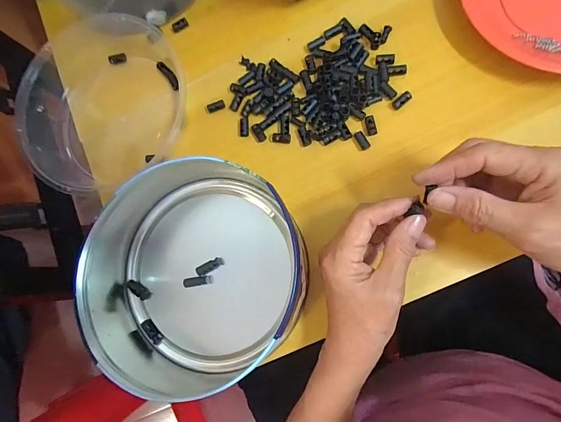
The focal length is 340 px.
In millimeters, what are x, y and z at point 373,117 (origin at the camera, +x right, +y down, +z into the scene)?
(90, -91, 332)

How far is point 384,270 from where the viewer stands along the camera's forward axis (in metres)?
0.254

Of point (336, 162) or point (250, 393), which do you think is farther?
point (250, 393)

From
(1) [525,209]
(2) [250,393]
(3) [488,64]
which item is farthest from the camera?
(2) [250,393]

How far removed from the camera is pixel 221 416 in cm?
81.8

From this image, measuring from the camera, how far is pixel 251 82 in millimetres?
362

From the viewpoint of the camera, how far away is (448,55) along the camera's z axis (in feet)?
1.079

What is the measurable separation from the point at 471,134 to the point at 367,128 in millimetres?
97

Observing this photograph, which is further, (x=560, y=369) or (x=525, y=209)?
(x=560, y=369)

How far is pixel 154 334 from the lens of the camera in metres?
0.342

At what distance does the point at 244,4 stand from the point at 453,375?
45.4 cm

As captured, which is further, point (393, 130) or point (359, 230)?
point (393, 130)

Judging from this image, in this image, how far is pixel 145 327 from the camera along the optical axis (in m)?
0.341

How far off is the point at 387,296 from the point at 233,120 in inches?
9.24

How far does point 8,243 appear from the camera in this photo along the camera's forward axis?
56.7 cm

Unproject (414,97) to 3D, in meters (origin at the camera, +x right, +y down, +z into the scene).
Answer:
(0.130, -0.110, 0.330)

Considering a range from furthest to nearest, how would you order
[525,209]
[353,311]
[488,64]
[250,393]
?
[250,393]
[488,64]
[353,311]
[525,209]

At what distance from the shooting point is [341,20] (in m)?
0.352

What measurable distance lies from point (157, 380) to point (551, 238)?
35.6 cm

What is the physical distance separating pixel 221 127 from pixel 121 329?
8.91 inches

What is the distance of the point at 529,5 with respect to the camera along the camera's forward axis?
0.326 metres

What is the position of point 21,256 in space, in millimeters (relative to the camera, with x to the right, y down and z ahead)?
(-446, 79, 592)

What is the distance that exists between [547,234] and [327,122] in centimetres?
20.4
